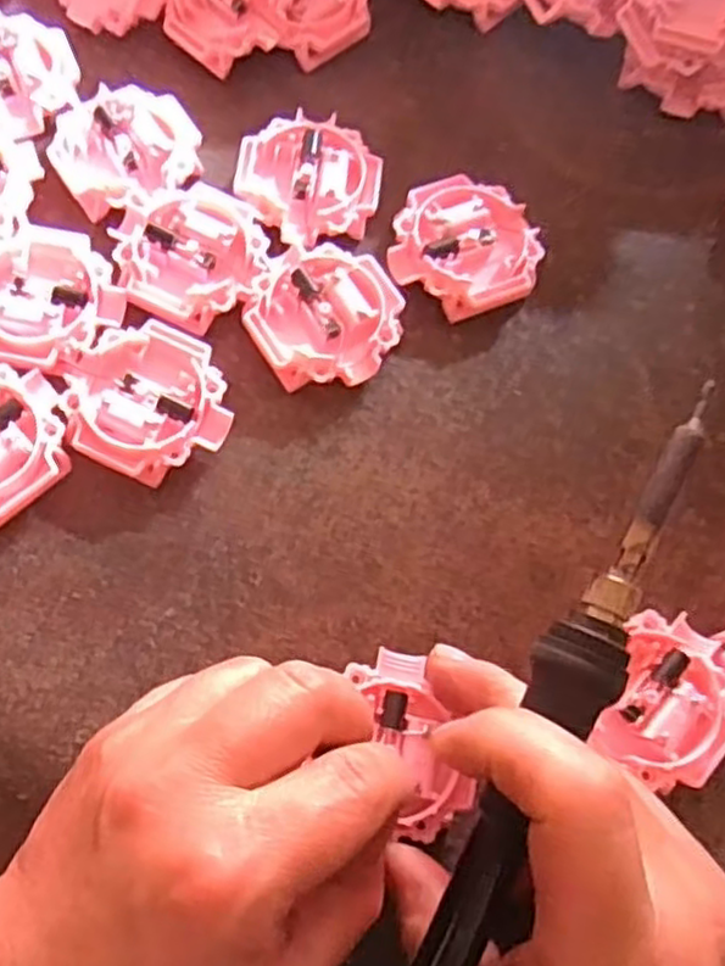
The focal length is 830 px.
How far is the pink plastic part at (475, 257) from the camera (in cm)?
30.5
